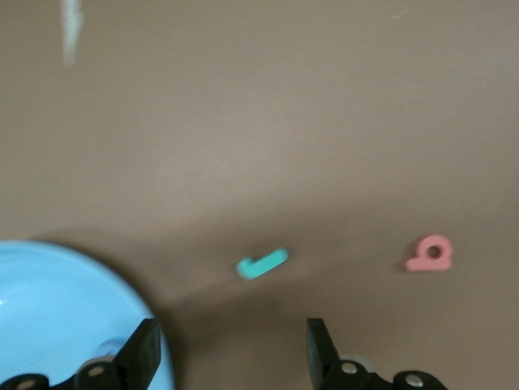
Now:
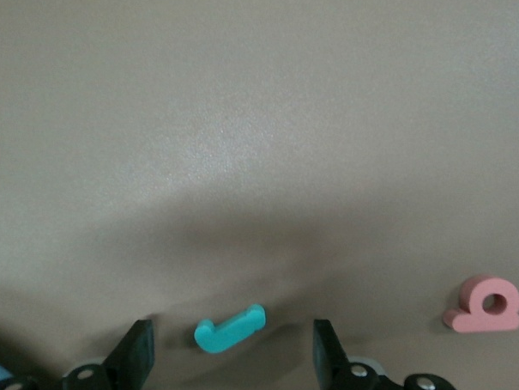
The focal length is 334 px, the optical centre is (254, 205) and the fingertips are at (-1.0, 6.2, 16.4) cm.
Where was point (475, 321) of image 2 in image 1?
[422, 263]
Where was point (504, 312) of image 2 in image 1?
[441, 257]
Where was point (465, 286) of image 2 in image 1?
[415, 242]
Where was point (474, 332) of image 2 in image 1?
[422, 270]
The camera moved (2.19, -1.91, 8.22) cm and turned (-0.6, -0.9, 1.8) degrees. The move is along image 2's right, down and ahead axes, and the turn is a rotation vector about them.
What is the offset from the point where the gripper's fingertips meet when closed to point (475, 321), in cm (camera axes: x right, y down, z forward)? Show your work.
Match in image 1: (422, 263)
Lens distortion: small
With the camera's turn undone = (422, 263) rotated by (0.6, 0.9, -1.8) degrees = (430, 254)
Disparity in y = 254 − 321 = -67 px
Pixels from centre = 254 − 205 = 49 px
Depth = (focal length × move down − pixels from centre × move ahead) / disparity = (334 × (-1.91) − 49 × 8.22) / (-67) = (-637.94 − 402.78) / (-67) = -1040.72 / (-67) = 15.5 cm
Right of the camera ≈ 10.4 cm
Down from the camera ≈ 5.5 cm
Offset = (right, down, depth) − fingertips = (10.4, 5.5, 15.5) − (-1.0, 6.2, 16.4) = (11.4, -0.7, -0.9) cm
Would closing now pinch that exact spot? no
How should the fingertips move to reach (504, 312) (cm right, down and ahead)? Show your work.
Match in image 1: (441, 257)
Lens distortion: small
With the camera's turn undone = (441, 257) rotated by (0.6, 0.9, -1.8) degrees = (449, 248)
Disparity in y = 248 − 312 = -64 px
Pixels from centre = 248 − 205 = 43 px
Depth = (focal length × move down − pixels from centre × move ahead) / disparity = (334 × (-1.91) − 43 × 8.22) / (-64) = (-637.94 − 353.46) / (-64) = -991.4 / (-64) = 15.5 cm
Right of the camera ≈ 11.8 cm
Down from the camera ≈ 5.0 cm
Offset = (right, down, depth) − fingertips = (11.8, 5.0, 15.5) − (-1.0, 6.2, 16.4) = (12.8, -1.2, -0.9) cm
Would closing now pinch that exact spot? no
